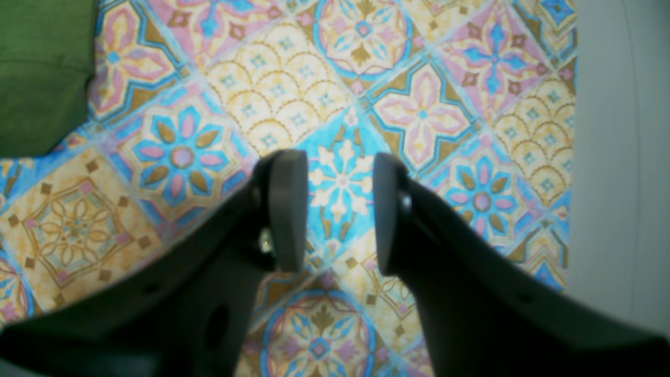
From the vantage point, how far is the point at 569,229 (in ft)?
0.84

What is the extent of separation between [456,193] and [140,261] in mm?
252

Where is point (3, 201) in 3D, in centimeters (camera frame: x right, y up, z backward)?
(-23.4, -0.9, -19.7)

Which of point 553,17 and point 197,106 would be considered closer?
point 197,106

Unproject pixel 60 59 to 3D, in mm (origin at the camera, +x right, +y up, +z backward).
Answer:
(-197, 93, -203)

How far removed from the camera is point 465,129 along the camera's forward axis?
249 millimetres

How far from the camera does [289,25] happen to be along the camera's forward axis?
23.6 cm

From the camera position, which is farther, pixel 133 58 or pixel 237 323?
pixel 133 58

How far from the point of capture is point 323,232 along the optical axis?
226 millimetres

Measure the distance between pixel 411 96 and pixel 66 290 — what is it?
0.30 meters

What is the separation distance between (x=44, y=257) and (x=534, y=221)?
0.38 m

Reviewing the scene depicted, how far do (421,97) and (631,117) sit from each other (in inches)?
8.57

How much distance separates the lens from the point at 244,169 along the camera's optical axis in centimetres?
22.2

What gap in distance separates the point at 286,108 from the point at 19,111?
18.4 centimetres

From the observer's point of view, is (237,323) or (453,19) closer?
(237,323)

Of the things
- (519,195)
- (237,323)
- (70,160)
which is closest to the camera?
(237,323)

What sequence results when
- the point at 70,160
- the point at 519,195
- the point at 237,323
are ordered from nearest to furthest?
the point at 237,323 < the point at 70,160 < the point at 519,195

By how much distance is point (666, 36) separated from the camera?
0.955 ft

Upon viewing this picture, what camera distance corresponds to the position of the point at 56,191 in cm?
20.3

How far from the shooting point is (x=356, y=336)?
0.22 meters

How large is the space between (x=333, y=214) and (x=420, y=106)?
119 mm

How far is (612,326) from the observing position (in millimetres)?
46

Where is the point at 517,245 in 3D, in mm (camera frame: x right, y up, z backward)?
(158, -49, -247)
